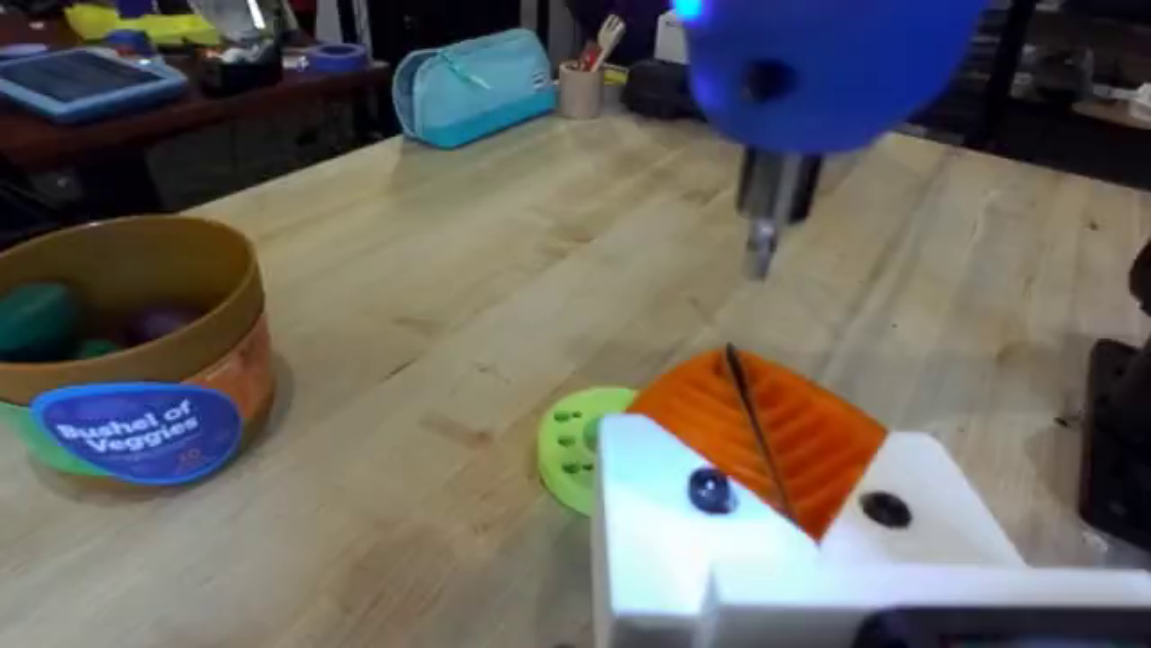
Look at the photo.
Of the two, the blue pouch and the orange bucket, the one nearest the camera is the orange bucket.
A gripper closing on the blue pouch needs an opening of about 107 millimetres.
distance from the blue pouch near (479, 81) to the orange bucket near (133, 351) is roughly 571 millimetres
